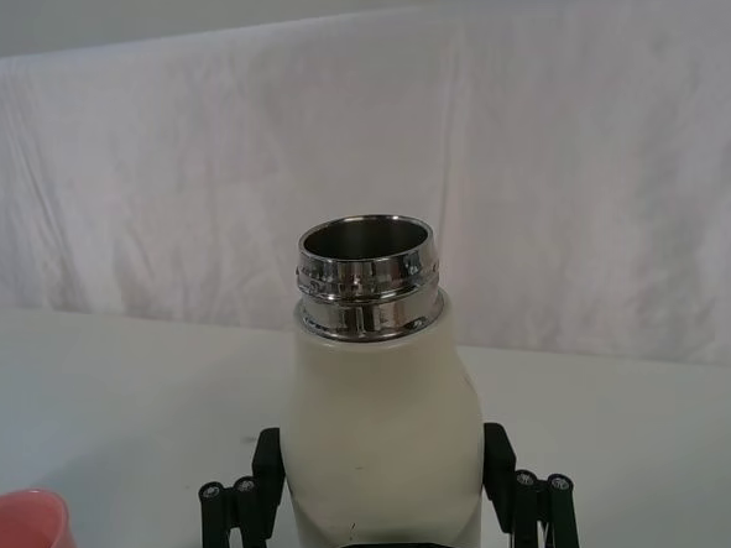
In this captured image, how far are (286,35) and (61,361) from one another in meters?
0.415

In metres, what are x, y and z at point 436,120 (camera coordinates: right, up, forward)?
(0.067, 0.145, 0.463)

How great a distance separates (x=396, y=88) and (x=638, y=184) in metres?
0.239

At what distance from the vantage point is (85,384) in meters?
0.474

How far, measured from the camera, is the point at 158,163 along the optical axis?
573mm

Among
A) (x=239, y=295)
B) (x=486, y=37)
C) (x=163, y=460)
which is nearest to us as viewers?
(x=163, y=460)

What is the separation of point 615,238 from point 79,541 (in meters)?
0.498

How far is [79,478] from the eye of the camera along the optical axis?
36.1cm

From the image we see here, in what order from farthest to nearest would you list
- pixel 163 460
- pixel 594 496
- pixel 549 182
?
pixel 549 182
pixel 163 460
pixel 594 496

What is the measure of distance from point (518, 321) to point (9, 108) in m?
0.664

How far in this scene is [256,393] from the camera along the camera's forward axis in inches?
17.30

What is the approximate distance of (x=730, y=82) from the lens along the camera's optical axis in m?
0.394

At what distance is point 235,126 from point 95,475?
358 mm

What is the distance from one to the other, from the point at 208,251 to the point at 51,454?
0.284 metres

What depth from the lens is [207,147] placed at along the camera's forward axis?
1.791ft

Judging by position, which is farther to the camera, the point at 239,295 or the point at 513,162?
the point at 239,295

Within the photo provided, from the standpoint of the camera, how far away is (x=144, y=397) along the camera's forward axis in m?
0.447

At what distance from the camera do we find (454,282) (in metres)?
0.525

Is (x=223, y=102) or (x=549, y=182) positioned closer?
(x=549, y=182)

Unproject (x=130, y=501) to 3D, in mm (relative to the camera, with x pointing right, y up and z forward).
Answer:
(-166, -161, 338)

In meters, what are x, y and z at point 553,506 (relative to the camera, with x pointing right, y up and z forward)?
(0.056, -0.069, 0.142)

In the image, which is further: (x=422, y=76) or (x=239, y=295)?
(x=239, y=295)

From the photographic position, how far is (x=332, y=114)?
490mm
